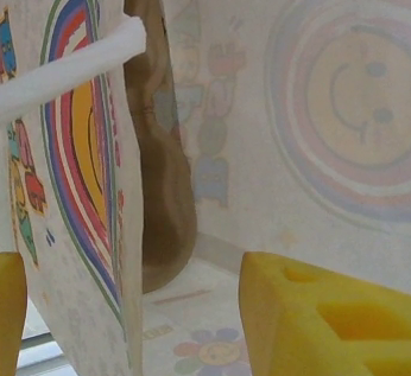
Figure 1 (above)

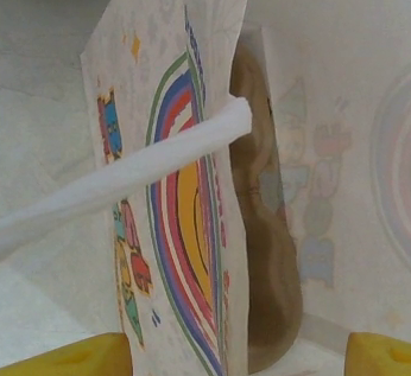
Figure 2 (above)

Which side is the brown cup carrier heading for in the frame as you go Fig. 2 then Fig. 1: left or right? left
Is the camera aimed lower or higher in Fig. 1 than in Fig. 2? lower
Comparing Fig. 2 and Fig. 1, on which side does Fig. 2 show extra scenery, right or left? left
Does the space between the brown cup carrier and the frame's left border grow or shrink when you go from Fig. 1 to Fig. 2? grow
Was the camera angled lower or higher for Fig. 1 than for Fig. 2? lower
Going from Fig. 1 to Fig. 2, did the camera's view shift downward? no
